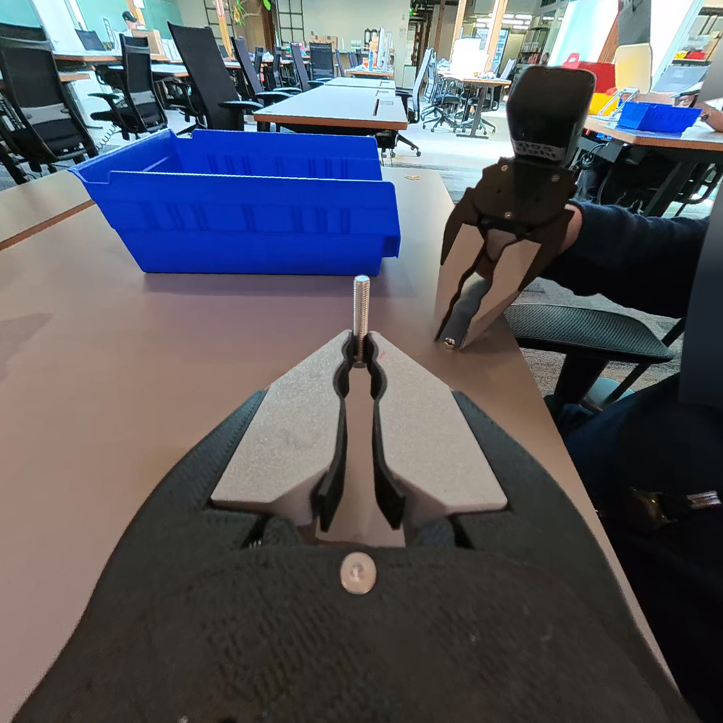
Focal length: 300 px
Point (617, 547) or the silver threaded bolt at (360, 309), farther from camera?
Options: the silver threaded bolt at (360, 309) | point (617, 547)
point (617, 547)
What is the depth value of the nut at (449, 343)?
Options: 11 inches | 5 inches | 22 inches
11 inches
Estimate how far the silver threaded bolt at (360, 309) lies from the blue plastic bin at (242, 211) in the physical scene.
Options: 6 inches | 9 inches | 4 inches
9 inches
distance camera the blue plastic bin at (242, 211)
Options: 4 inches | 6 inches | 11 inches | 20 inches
11 inches
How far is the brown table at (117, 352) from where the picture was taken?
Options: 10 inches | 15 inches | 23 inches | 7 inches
10 inches
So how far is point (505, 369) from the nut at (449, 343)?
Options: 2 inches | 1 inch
2 inches
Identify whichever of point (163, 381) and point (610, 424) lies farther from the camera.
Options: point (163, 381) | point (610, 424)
point (610, 424)
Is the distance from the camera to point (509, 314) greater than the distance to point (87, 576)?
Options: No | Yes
Yes
